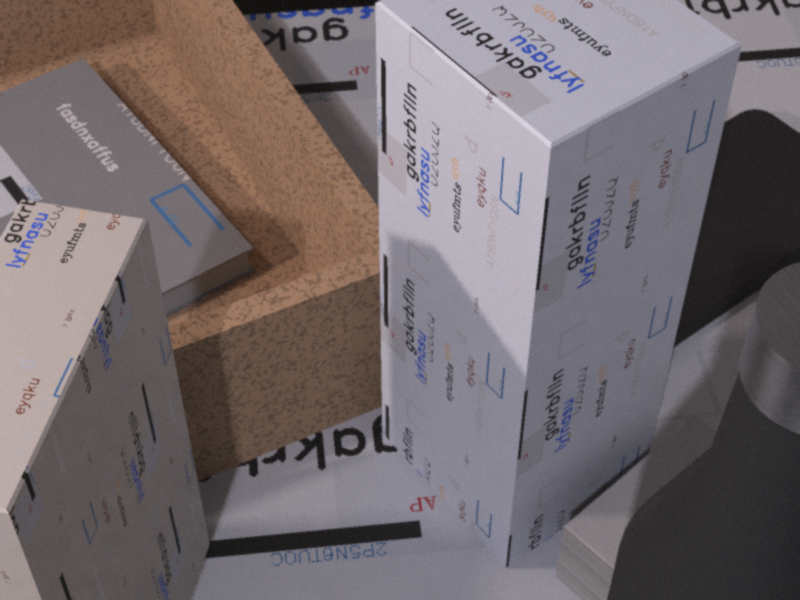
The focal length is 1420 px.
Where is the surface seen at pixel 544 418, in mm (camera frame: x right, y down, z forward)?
(44, 36, 434)

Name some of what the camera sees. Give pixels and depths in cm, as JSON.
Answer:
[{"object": "box", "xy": [537, 241], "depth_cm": 36.8}]

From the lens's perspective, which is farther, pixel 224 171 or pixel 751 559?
pixel 224 171

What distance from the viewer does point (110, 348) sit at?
361 mm

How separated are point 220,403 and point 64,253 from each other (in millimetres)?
135

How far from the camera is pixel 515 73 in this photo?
35.9 centimetres

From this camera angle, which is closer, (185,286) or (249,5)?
(185,286)

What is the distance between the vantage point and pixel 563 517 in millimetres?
493

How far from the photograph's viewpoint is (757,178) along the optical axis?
60.6cm

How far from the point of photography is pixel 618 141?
0.360 metres

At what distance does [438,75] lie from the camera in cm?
37.0

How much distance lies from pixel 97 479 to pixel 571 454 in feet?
0.542

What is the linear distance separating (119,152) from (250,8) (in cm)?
134.7

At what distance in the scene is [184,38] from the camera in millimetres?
636

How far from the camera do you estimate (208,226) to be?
574mm

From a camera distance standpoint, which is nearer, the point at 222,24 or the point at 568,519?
the point at 568,519

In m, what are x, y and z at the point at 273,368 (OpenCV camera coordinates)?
(-0.044, 0.024, 0.488)

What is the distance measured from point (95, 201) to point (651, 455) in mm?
253
